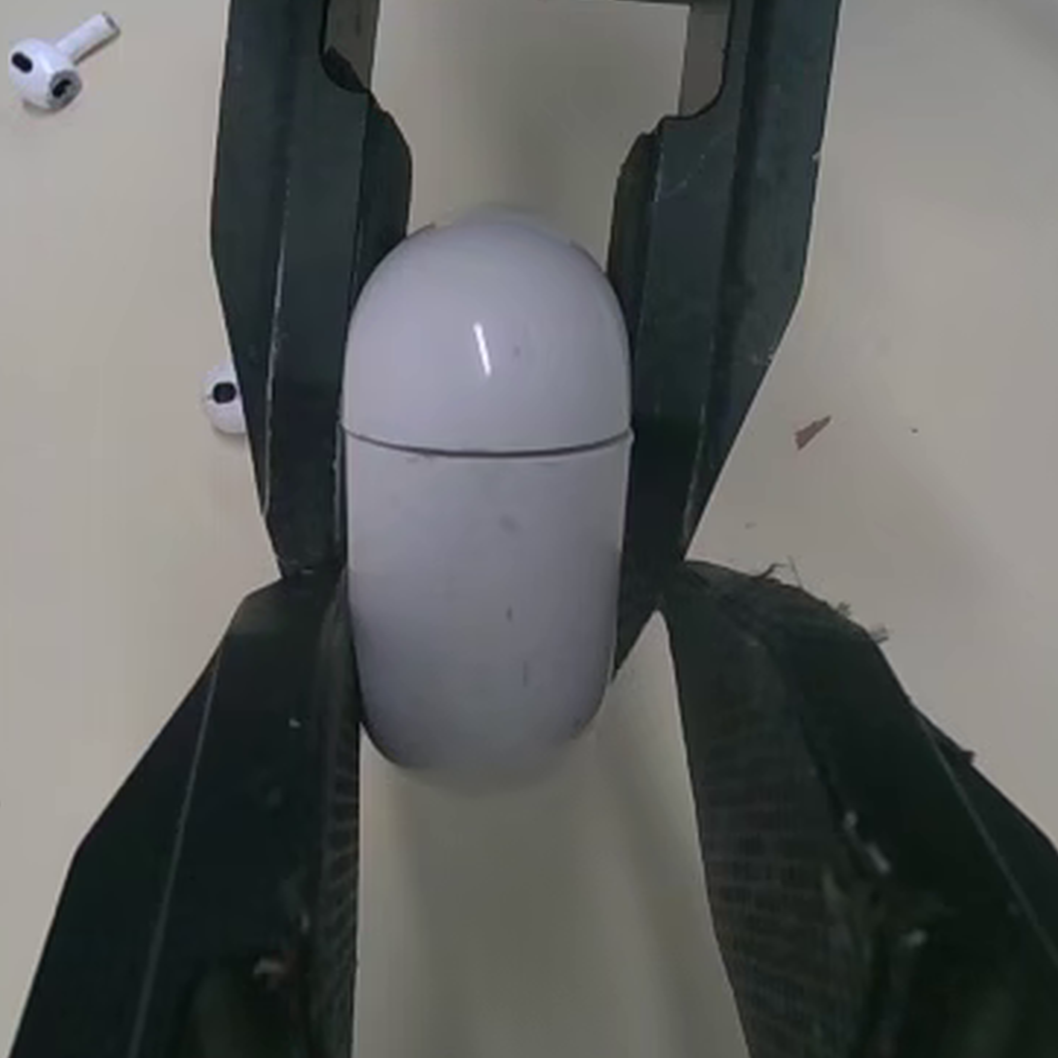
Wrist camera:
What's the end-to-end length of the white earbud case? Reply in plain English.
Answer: My estimate is 1.7 inches.
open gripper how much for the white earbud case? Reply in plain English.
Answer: I'd estimate 0.8 inches.
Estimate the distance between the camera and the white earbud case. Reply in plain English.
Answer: About 3.2 inches.
